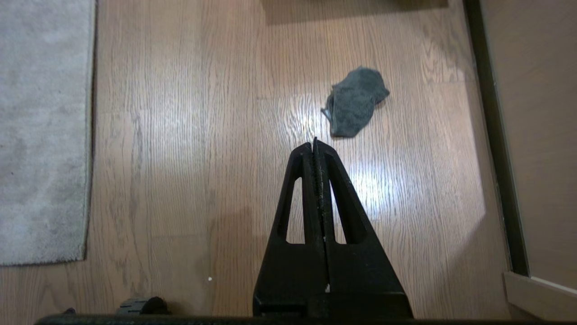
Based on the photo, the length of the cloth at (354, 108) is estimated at 0.163 m.
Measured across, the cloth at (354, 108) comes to 0.105 m.
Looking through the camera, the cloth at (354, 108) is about 0.608 m away.
